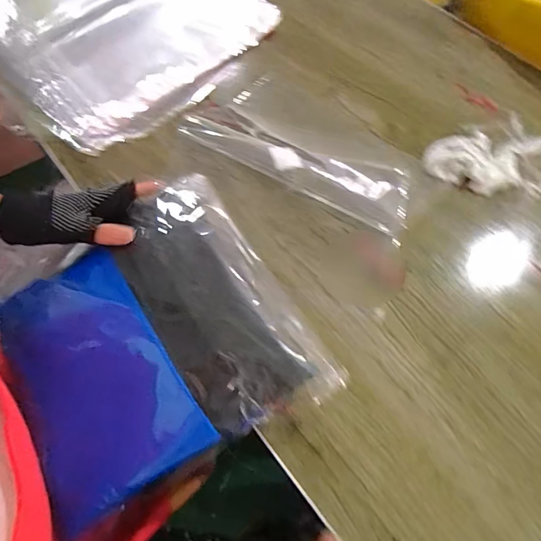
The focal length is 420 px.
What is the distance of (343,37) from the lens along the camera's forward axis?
2.113 ft

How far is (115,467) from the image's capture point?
349 mm

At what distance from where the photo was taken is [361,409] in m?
0.405

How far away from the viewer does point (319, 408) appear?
1.328 ft

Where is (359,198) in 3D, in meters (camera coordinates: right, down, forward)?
(0.105, -0.086, 0.504)

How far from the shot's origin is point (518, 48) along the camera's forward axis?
61.0 centimetres

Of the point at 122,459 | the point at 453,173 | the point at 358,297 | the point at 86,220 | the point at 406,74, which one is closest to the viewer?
the point at 122,459

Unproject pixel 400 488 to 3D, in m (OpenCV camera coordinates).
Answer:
(0.115, 0.194, 0.373)

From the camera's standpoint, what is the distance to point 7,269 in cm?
103.4

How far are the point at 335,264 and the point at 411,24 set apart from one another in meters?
0.448

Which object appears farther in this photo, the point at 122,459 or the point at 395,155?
the point at 395,155

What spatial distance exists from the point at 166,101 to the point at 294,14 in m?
0.280

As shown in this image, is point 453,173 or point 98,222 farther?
point 453,173

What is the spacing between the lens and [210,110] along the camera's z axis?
22.33 inches

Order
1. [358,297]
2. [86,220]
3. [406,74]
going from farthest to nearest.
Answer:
[406,74], [358,297], [86,220]

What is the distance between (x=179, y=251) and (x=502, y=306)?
33.8 cm

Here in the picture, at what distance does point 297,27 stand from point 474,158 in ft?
1.178

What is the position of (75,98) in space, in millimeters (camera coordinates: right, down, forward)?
(-279, -245, 602)

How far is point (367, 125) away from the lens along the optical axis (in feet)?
1.861

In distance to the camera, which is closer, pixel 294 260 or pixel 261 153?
pixel 294 260

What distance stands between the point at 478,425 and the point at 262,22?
2.022ft

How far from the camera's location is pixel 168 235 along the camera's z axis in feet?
1.331

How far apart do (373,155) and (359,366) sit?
268mm
